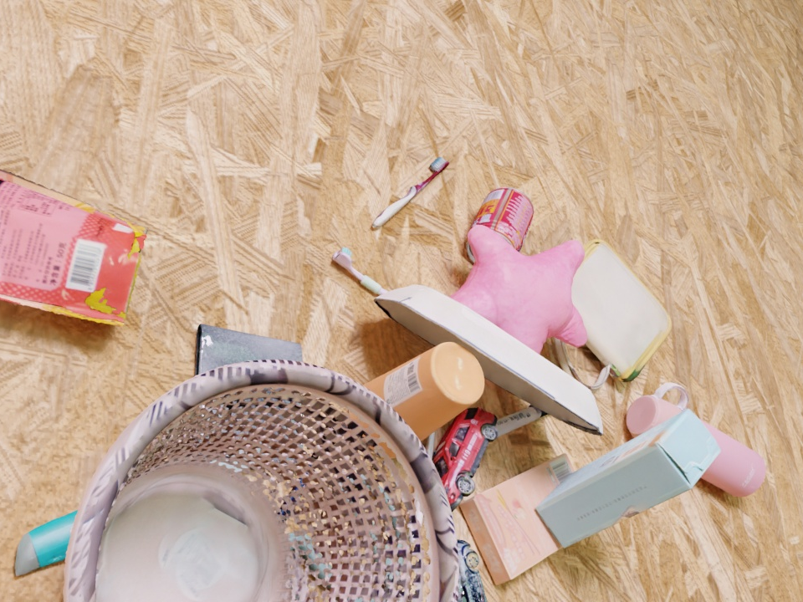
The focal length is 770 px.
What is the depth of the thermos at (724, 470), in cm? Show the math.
Edges: (634, 400), (765, 479)
Real size across the line of sight ≈ 19.3 cm
Size in the image = √((765 − 634)² + (479 − 400)²) = 153 px
Distance from the camera = focal length × real size ÷ size in the image = 770 × 19.3 ÷ 153 = 97.1 cm
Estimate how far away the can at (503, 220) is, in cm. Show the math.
Edges: (483, 200), (529, 226)
Real size across the line of sight ≈ 6.5 cm
Size in the image = √((529 − 483)² + (226 − 200)²) = 53 px
Distance from the camera = focal length × real size ÷ size in the image = 770 × 6.5 ÷ 53 = 94.4 cm
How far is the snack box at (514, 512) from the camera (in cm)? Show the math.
Edges: (464, 518), (572, 468)
Real size across the line of sight ≈ 12.2 cm
Size in the image = √((572 − 464)² + (518 − 468)²) = 119 px
Distance from the camera = focal length × real size ÷ size in the image = 770 × 12.2 ÷ 119 = 78.9 cm
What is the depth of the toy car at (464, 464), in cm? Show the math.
Edges: (491, 413), (450, 506)
Real size across the line of sight ≈ 9.8 cm
Size in the image = √((491 − 450)² + (506 − 413)²) = 102 px
Distance from the camera = focal length × real size ÷ size in the image = 770 × 9.8 ÷ 102 = 74.0 cm
